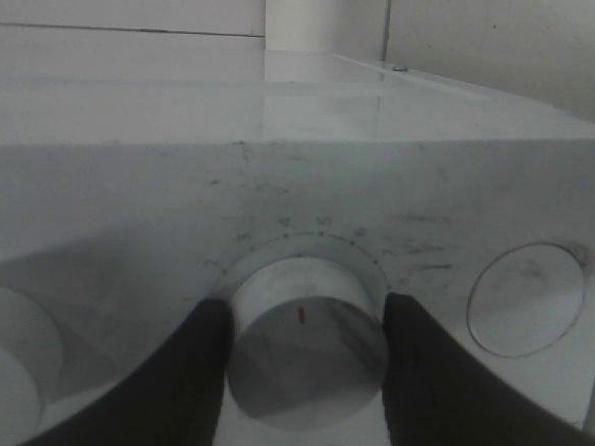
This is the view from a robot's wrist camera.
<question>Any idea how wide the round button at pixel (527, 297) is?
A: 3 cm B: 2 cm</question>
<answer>A</answer>
